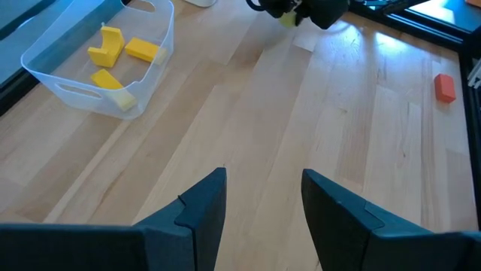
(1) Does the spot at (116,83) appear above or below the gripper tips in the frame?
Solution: Above.
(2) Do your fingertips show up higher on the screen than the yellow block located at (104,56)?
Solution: No.
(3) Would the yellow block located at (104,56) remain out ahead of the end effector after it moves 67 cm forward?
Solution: No.
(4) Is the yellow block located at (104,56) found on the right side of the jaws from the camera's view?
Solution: No.
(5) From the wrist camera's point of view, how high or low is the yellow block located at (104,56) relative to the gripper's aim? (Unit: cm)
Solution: Up 4.7 cm.
